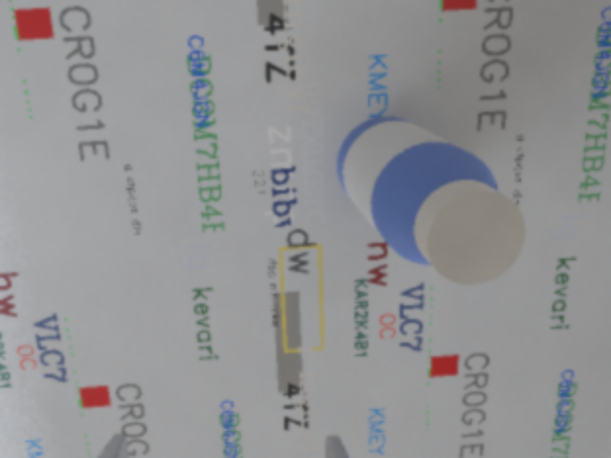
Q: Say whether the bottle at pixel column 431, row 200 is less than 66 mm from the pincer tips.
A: no
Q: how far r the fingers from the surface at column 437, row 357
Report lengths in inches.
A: around 8.2 in
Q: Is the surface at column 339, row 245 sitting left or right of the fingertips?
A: right
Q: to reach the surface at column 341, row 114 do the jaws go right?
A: yes
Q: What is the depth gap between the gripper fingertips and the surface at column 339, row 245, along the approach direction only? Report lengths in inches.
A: around 6.5 in
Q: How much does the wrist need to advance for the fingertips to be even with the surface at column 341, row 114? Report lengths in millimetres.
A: around 165 mm
